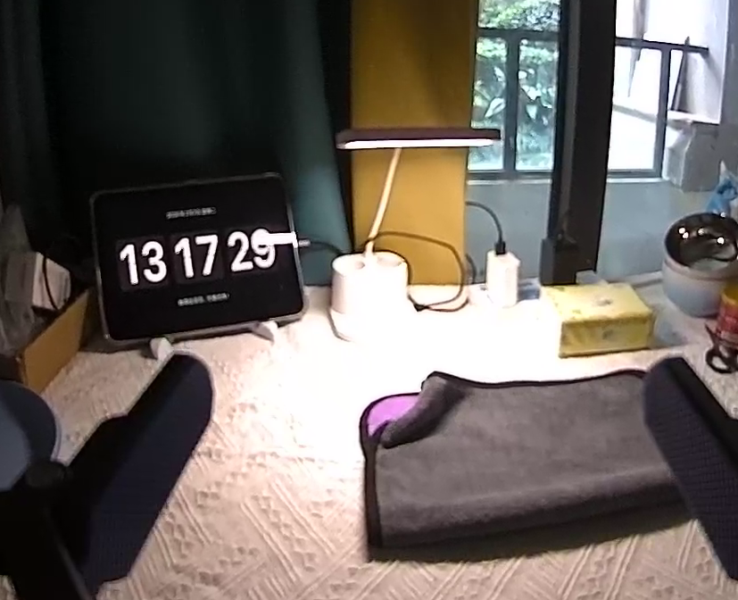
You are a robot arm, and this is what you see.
1. Looking at this photo, what's the depth of the spot at pixel <397, 409>? Answer in a sentence.
In camera coordinates, the spot at pixel <397, 409> has a depth of 52.3 centimeters.
2. Is it the case that the spot at pixel <699, 545> is closer to the camera than the spot at pixel <31, 129>? Answer yes or no.
Yes
3. What's the camera depth reading for the spot at pixel <304, 196>? Answer in a sentence.
Relative to the camera, the spot at pixel <304, 196> sits at a depth of 66.9 centimeters.
4. Looking at this photo, what's the depth of the spot at pixel <616, 391>? Answer in a sentence.
The image puts the spot at pixel <616, 391> at a depth of 51.1 centimeters.
5. Range to the spot at pixel <257, 78>? Answer in a sentence.
The camera depth at the spot at pixel <257, 78> is 59.8 centimeters.
6. Give the 3D distance separating the spot at pixel <304, 196> and the spot at pixel <397, 409>. Answer in a sentence.
The real-world distance between the spot at pixel <304, 196> and the spot at pixel <397, 409> is approximately 29.5 centimeters.
